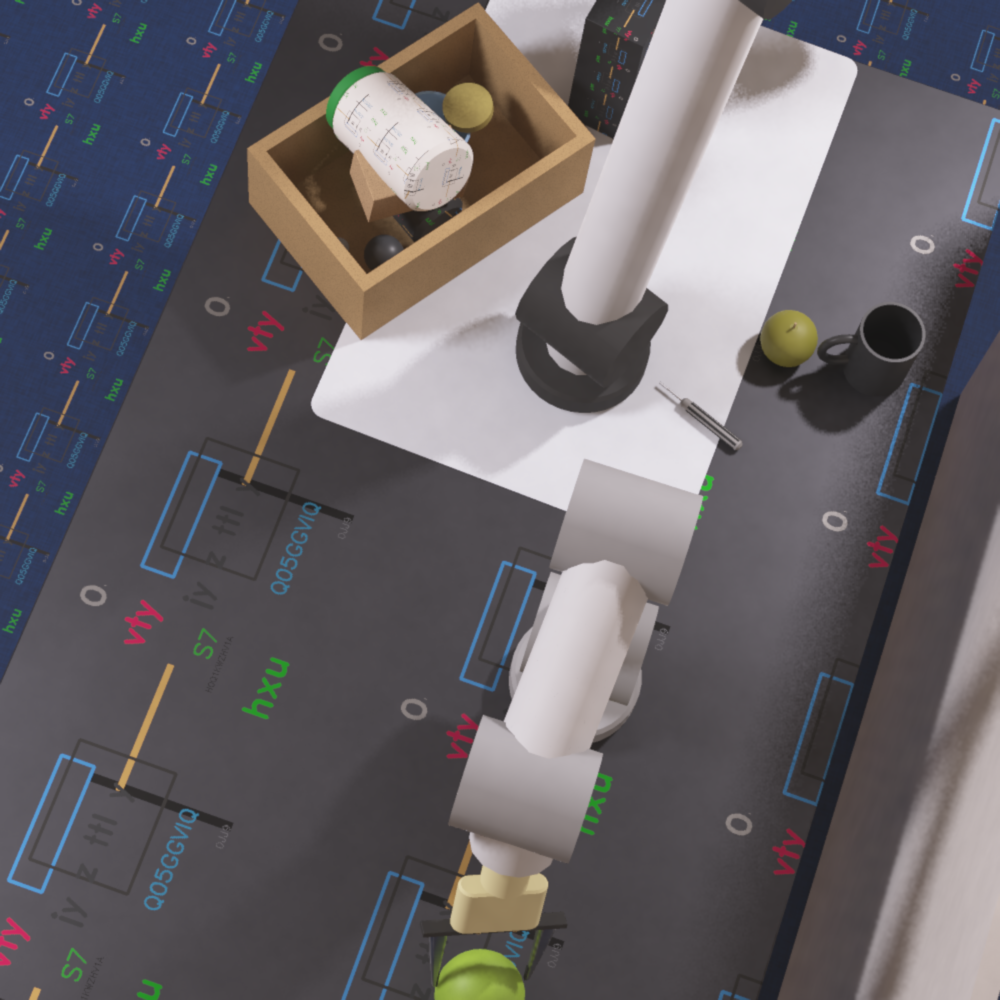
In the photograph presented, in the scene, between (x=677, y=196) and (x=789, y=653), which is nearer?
(x=677, y=196)

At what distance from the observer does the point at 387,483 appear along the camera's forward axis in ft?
8.730

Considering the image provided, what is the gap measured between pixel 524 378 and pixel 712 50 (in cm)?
58.7

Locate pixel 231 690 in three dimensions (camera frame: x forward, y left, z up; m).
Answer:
(2.570, 0.267, -0.190)

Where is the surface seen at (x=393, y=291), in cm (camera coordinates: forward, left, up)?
(265.8, 11.0, 21.5)

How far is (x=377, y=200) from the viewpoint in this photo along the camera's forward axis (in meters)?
2.621

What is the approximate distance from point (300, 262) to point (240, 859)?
25.26 inches

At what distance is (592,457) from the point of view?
8.818ft

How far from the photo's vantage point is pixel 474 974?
2.352 metres

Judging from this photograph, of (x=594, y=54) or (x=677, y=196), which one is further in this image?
(x=594, y=54)

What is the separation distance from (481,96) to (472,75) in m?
0.110

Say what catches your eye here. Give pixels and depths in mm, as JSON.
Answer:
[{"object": "ball", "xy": [381, 250], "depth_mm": 2704}, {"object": "mug", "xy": [879, 349], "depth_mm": 2753}]

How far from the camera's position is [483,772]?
2.169 metres

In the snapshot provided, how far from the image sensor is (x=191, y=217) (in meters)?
3.548

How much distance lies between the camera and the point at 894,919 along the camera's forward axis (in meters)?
2.518

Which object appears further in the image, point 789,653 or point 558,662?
point 789,653

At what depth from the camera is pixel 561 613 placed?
7.228ft

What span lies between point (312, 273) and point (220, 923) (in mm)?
690
